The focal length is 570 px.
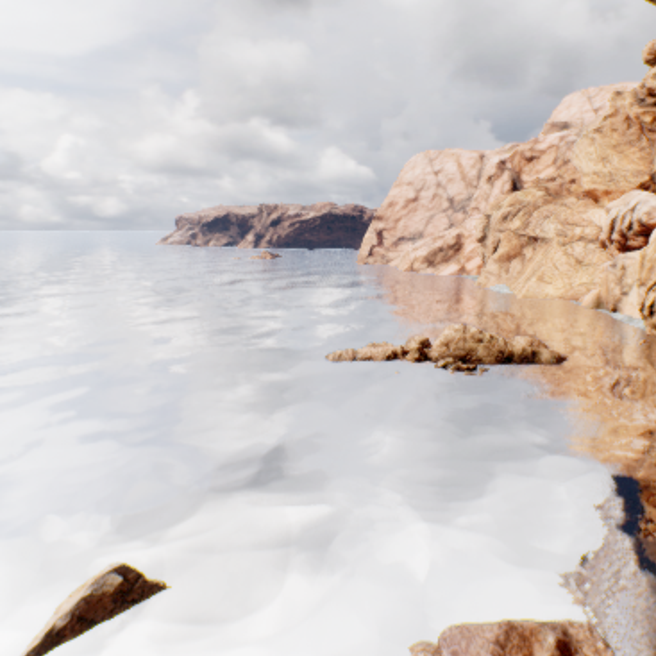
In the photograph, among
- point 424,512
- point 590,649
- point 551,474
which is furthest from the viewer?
point 551,474

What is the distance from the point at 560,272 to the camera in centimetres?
7368

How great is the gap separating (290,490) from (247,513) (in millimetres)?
2106

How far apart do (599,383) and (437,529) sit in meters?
21.2

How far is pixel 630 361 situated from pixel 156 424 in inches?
1272

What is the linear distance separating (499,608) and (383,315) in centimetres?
4585

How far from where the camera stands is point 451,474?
79.8 ft

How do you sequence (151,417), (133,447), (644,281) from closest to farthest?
(133,447) → (151,417) → (644,281)

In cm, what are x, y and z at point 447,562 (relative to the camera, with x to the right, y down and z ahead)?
(370, 685, 1853)

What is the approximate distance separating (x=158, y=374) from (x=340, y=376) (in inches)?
476

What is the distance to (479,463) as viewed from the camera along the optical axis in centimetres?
2520

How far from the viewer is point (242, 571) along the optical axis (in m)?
18.5

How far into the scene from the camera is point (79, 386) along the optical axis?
37.3 m

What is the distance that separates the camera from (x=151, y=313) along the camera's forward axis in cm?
6381

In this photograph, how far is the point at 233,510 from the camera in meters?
22.0

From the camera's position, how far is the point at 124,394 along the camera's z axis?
35.7 m

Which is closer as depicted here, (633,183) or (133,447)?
(133,447)

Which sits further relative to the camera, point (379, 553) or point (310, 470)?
point (310, 470)

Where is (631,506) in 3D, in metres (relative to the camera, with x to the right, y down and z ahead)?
(11.03, 6.25, 21.37)

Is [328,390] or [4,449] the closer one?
[4,449]

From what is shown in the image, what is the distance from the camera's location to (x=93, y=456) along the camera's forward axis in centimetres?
2678

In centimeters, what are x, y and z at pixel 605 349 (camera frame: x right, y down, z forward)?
(2205, 145, 4494)

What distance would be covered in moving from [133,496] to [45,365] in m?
23.4
